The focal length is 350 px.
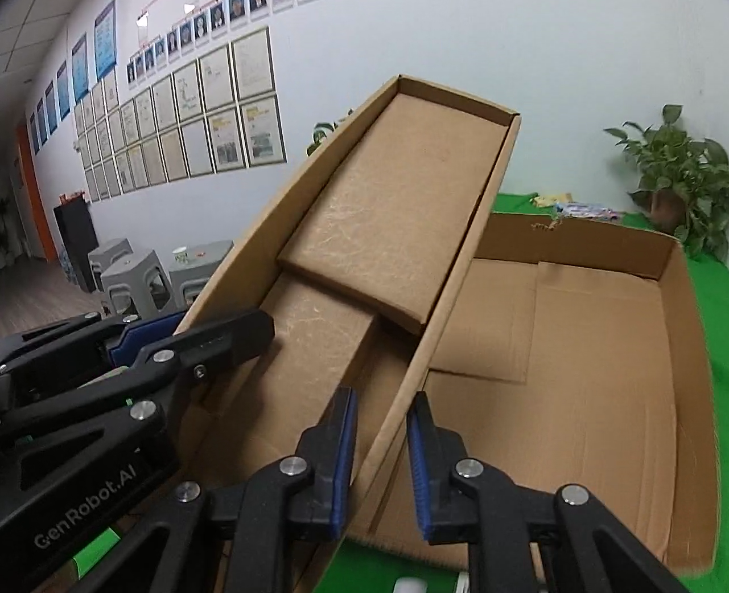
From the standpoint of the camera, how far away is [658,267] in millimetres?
283

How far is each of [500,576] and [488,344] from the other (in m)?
0.297

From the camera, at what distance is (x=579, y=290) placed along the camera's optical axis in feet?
1.079

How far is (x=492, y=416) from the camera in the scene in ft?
0.891

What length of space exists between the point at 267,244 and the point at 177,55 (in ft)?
6.007

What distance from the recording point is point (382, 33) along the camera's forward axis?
96.6cm

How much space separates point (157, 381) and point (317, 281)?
0.083m

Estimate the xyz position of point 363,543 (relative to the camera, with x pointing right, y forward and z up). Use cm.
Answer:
(-0.3, 21.5, -18.5)

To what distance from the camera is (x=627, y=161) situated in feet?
2.624

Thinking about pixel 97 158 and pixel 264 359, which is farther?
pixel 97 158

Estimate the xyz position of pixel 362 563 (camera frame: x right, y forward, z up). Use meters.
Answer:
(-0.004, 0.201, -0.195)

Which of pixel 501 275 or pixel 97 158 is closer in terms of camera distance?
pixel 501 275

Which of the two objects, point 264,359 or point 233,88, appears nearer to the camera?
point 264,359

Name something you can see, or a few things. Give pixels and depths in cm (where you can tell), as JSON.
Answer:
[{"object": "open cardboard box", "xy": [685, 368]}, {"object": "loose cardboard insert", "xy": [395, 232], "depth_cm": 15.4}]

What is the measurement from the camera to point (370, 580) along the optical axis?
0.620ft

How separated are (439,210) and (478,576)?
146 millimetres

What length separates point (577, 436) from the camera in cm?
23.2

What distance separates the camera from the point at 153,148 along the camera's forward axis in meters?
1.577
